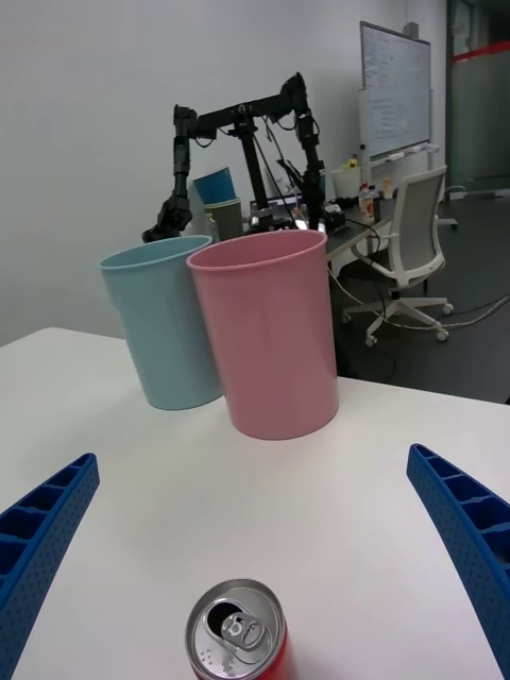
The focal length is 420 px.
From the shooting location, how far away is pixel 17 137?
1.485m

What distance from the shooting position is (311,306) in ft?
1.481

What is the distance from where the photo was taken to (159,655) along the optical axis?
0.305 meters

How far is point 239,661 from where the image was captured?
0.652 ft

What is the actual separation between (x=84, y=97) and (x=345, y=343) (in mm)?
1844

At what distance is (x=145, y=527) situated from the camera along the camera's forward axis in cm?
42.0

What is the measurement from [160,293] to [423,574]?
0.411 m

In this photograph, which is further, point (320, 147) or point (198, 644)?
point (320, 147)

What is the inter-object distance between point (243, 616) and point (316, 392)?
0.979ft

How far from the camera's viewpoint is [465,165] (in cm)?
628.3

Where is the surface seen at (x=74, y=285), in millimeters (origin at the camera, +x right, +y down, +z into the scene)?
(-725, -240, 1715)

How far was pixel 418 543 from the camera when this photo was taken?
34.8 cm

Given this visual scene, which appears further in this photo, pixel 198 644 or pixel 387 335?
pixel 387 335

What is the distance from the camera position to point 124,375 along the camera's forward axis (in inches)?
29.80

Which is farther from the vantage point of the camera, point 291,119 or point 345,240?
point 291,119

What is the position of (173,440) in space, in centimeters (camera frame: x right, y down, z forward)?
(-10.1, 12.7, 54.8)

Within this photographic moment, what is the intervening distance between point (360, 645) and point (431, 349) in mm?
2271
